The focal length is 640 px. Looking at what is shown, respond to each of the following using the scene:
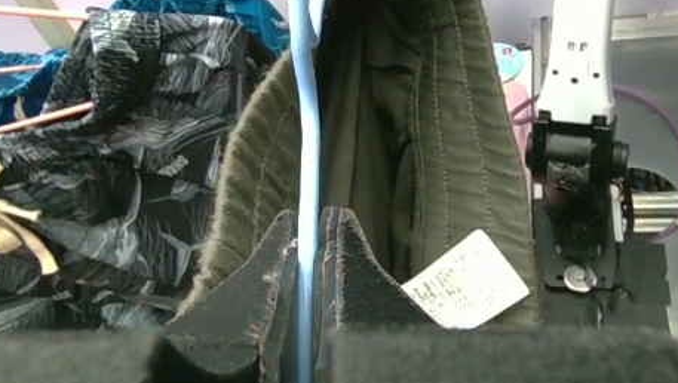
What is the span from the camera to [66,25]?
53.0cm

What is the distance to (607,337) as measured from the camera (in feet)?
0.112

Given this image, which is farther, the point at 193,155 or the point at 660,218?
the point at 660,218

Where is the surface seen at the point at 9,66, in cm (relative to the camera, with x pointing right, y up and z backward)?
(-25.6, 9.8, -49.7)

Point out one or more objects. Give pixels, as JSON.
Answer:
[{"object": "hanger wire", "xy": [303, 73]}]

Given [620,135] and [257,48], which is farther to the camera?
[620,135]

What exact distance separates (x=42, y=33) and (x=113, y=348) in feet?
1.911

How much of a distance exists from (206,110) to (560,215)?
384 millimetres

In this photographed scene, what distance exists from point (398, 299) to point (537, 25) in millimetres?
850

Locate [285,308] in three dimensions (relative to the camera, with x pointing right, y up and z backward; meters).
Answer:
(-0.007, -0.016, -0.089)

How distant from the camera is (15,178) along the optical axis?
439 millimetres

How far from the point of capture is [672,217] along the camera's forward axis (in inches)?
25.03

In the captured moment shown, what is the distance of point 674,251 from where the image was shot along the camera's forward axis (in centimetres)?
62.0

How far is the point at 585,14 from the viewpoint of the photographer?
52.4 cm

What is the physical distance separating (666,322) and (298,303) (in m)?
0.585

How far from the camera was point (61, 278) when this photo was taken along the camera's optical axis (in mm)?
539

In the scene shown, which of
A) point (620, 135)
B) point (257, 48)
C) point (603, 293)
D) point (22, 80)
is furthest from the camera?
point (620, 135)

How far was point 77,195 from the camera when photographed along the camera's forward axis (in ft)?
1.499
